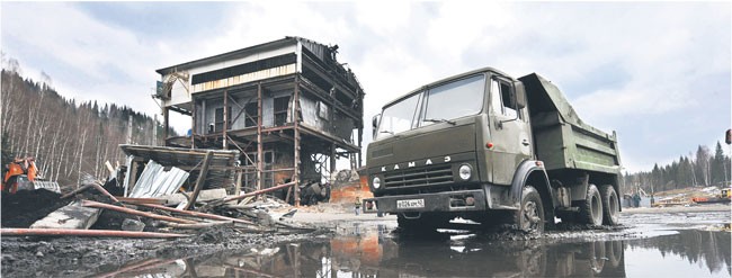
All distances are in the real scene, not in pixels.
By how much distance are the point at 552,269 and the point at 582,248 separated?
171 cm

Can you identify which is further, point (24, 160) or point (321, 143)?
point (321, 143)

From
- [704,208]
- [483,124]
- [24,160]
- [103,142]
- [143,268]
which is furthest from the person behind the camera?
[103,142]

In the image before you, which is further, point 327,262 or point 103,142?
point 103,142

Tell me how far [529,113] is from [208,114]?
929 inches

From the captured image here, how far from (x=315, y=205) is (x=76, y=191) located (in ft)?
47.9

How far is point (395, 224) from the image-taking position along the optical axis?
10945mm

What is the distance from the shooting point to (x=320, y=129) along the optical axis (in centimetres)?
2502

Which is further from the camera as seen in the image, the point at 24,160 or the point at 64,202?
the point at 24,160

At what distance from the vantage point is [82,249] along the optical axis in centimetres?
438

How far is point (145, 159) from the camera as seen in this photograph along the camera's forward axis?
40.3ft

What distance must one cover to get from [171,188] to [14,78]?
122ft

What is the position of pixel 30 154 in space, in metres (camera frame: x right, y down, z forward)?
(-28.38, 1.34, 32.69)

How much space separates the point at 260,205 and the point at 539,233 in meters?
6.20

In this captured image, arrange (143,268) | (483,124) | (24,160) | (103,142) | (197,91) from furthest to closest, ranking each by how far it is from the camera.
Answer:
(103,142) → (197,91) → (24,160) → (483,124) → (143,268)

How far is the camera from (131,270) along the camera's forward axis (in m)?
3.60

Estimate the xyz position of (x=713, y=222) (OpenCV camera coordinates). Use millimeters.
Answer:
(8019, 1924, 8906)

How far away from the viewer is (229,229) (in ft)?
20.7

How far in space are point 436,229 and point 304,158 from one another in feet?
74.1

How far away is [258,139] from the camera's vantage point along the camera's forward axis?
888 inches

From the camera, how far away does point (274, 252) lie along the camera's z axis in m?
4.87

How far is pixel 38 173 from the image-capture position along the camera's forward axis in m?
17.5

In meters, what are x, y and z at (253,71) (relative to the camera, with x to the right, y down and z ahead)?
(-7.16, -4.32, 24.67)
